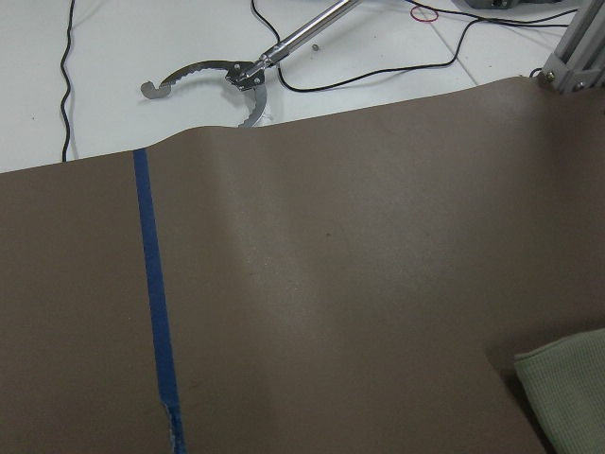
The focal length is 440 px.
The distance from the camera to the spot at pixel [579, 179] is 34.5 cm.
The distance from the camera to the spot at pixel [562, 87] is 39.0 cm.
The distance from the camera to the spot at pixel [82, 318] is 27.3 cm.
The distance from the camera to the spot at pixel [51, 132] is 50.0 cm.
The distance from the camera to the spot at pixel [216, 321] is 27.4 cm.
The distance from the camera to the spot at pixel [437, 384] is 25.5 cm.
